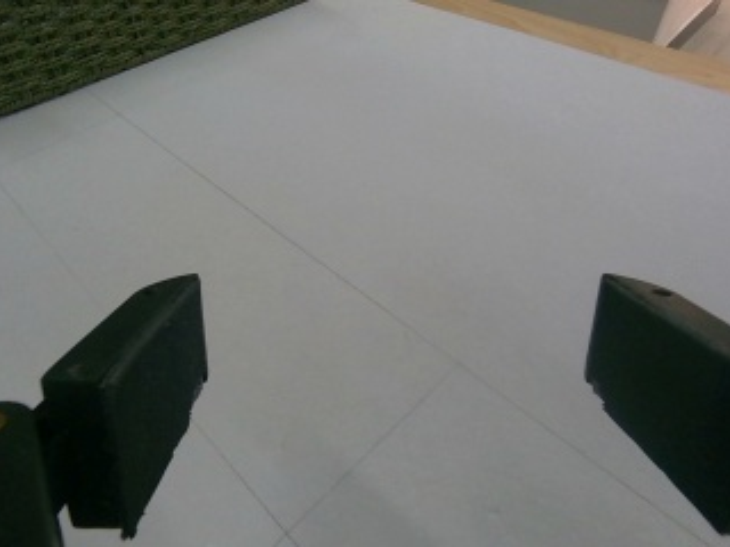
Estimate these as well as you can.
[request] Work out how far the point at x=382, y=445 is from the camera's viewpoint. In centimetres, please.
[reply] 18.7 centimetres
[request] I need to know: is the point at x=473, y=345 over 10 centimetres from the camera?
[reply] yes
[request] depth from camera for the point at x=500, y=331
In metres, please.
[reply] 0.221 metres
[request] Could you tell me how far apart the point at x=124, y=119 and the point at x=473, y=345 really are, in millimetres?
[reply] 292 millimetres
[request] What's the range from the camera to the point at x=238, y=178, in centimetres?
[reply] 30.0 centimetres
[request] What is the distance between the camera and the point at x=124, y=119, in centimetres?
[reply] 34.8 centimetres
